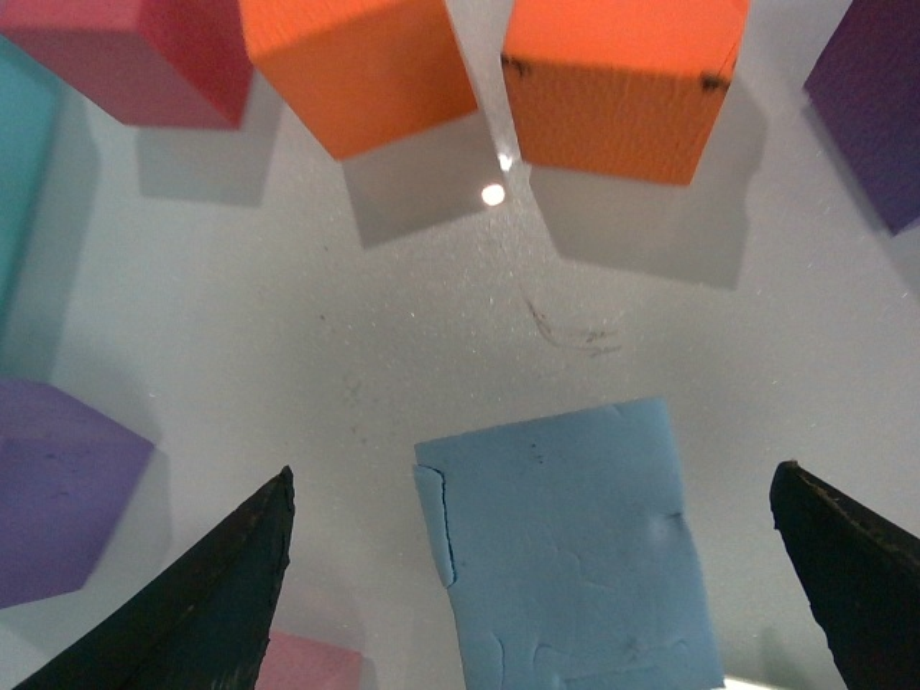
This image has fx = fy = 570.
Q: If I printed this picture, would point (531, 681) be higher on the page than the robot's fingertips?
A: No.
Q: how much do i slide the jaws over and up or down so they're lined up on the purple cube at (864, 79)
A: 108 mm to the right and 56 mm up to line up with the purple cube at (864, 79).
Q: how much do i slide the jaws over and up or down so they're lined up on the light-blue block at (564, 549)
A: 14 mm to the right and 27 mm down to line up with the light-blue block at (564, 549).
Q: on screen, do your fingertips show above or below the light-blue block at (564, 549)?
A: The fingertips appear above the light-blue block at (564, 549) in the image.
